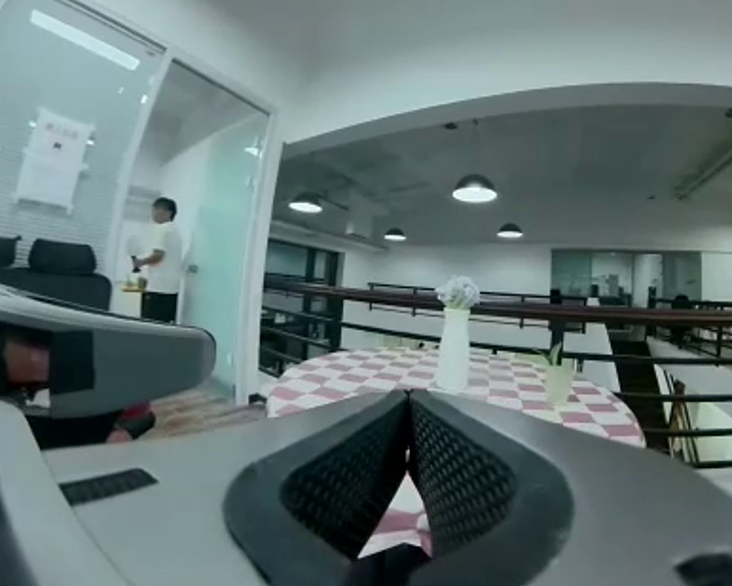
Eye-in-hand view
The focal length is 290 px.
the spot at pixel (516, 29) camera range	1.13 meters
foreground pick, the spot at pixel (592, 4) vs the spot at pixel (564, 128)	the spot at pixel (592, 4)
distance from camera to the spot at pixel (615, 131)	2.36 meters
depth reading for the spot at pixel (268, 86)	1.93 meters
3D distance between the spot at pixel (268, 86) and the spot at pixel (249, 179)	0.78 meters
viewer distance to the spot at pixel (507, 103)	1.27 meters
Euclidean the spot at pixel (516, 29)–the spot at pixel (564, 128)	2.18 meters
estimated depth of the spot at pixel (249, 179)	2.12 meters
